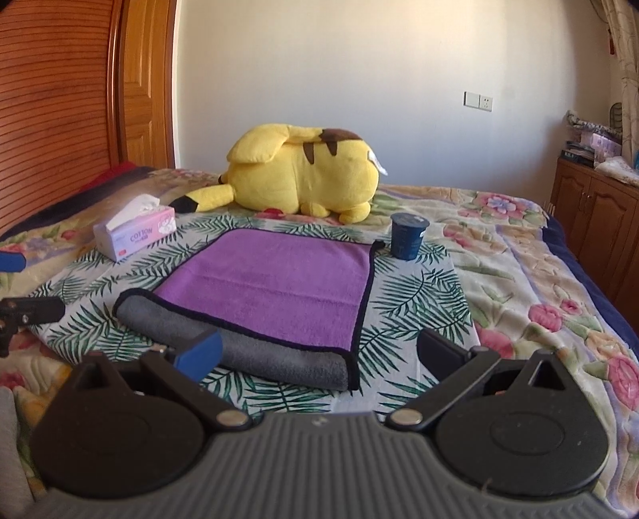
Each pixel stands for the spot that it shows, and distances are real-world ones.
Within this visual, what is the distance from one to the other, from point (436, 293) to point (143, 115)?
1.897 metres

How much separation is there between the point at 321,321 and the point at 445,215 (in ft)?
1.921

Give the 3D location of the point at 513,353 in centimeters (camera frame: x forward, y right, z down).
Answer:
(32.2, 25.7, 12.1)

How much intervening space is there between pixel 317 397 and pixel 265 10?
6.469 feet

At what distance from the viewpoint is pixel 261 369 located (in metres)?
0.264

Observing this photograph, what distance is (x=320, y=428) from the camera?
54 mm

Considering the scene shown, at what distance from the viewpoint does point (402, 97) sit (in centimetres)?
140.8

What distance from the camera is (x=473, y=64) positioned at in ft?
3.952

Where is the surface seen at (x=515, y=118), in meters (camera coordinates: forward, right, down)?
(1.272, 1.111, -0.825)

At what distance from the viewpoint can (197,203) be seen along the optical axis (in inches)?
25.92

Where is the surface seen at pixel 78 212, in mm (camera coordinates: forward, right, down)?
(607, -674, -140)

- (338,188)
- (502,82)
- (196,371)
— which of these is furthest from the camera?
(502,82)

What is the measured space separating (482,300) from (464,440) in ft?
1.466

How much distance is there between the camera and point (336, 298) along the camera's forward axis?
1.261 ft

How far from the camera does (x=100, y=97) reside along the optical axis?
68.0 cm

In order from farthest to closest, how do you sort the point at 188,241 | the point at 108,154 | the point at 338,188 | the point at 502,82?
the point at 502,82 > the point at 108,154 > the point at 338,188 > the point at 188,241

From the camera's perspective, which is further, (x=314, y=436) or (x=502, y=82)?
(x=502, y=82)

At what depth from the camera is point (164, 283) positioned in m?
0.382

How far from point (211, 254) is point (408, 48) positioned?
5.090ft

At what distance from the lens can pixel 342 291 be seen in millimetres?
398

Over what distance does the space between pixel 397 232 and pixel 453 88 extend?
4.479 feet

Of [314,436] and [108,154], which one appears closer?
[314,436]

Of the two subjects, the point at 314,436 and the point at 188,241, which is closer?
the point at 314,436
